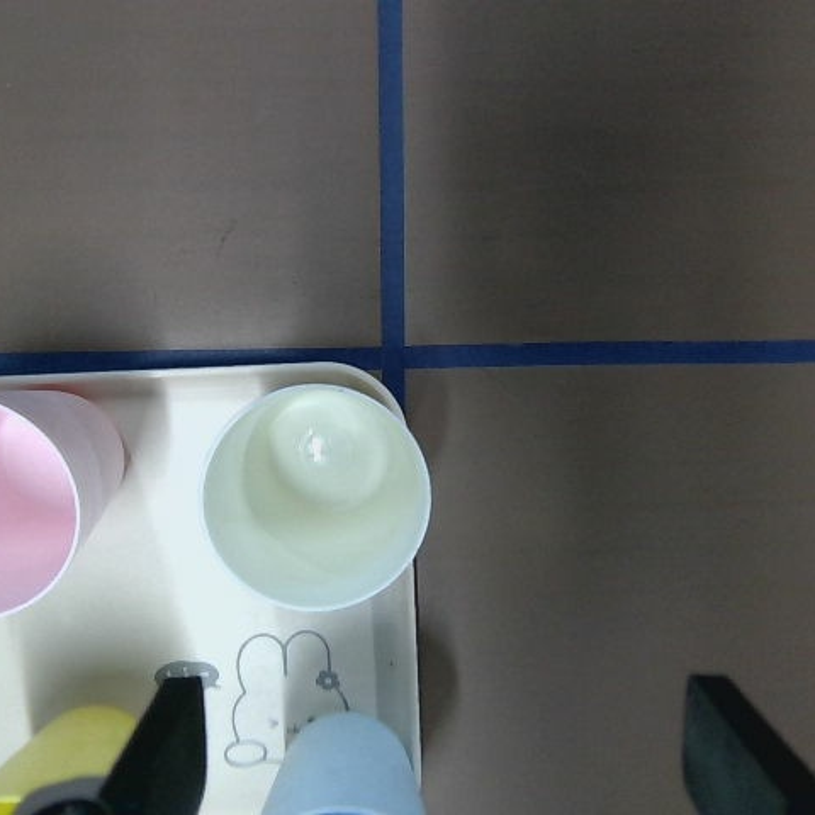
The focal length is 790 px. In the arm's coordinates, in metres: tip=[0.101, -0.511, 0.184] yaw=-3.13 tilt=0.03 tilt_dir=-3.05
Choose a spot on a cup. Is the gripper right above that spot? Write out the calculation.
Cup: at (316, 493)
Spot straight below the gripper: (419, 543)
Offset right in the picture ≈ -0.040 m
Offset up in the picture ≈ 0.001 m
Picture right, in the arm's axes = (cos(yaw), sin(yaw)) = (cos(-3.13), sin(-3.13)) = (-1.000, -0.012)
Picture up, in the arm's axes = (-sin(yaw), cos(yaw)) = (0.012, -1.000)
Move = offset right · picture right + offset up · picture up = -0.040 · (-1.000, -0.012) + 0.001 · (0.012, -1.000) = (0.040, -0.001) m
Goal = tip + move = (0.101, -0.511) + (0.040, -0.001) = (0.141, -0.512) m
Distance to move = √(0.040² + (-0.001)²) = 0.040 m
Lined up (within 0.02 m)? 0.040 ≥ 0.02, so no
